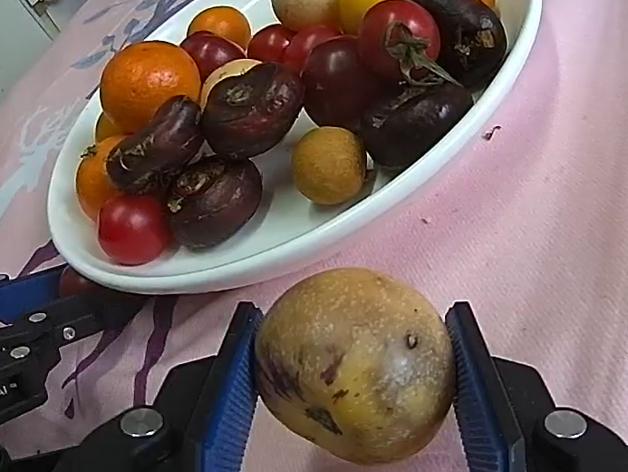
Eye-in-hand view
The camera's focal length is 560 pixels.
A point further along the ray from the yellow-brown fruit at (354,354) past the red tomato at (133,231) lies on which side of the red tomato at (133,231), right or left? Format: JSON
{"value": "left"}
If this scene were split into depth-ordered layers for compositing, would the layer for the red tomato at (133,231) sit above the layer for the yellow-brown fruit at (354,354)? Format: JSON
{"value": "no"}
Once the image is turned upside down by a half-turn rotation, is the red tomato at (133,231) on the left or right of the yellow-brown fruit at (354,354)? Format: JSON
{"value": "right"}
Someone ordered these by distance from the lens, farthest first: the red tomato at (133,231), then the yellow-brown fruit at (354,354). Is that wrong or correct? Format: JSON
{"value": "correct"}
